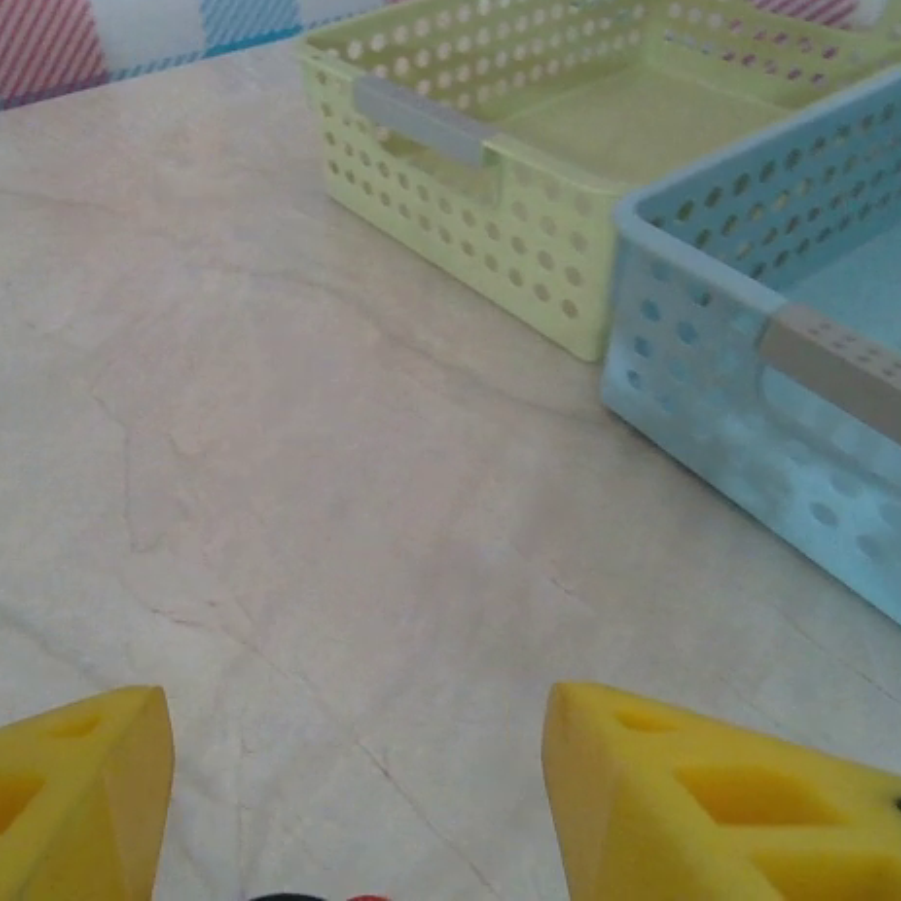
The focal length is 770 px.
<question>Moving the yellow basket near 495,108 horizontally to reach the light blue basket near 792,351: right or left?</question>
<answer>right</answer>
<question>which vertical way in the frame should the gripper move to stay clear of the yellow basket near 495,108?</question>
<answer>down</answer>
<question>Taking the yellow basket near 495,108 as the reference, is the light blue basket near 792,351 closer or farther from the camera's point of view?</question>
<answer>closer</answer>
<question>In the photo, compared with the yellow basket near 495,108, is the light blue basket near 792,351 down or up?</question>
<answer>down</answer>
